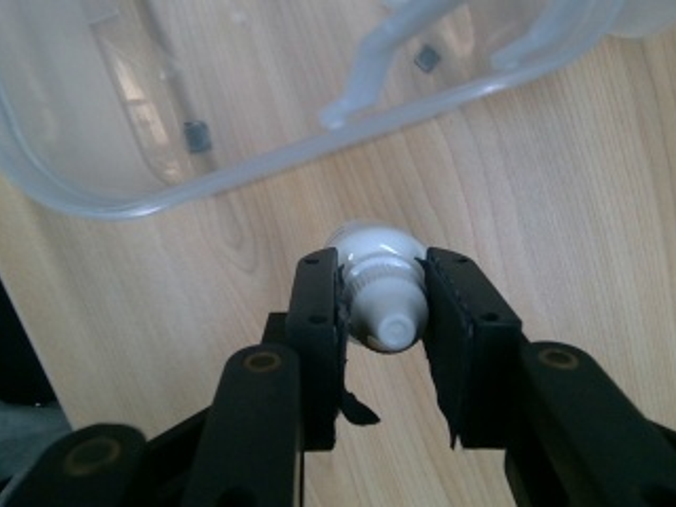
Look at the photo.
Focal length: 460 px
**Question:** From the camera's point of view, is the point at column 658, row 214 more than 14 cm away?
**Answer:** yes

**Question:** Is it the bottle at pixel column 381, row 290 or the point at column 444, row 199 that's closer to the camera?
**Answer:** The bottle at pixel column 381, row 290, I think.

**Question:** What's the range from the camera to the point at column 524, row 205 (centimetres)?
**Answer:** Somewhere near 23.8 cm.

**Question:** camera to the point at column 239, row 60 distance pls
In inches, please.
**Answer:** I'd estimate 8.7 in.

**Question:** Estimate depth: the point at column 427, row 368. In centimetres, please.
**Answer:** Its depth is about 24.7 cm.

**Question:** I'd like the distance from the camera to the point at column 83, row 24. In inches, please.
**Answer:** Maybe 8.5 in.

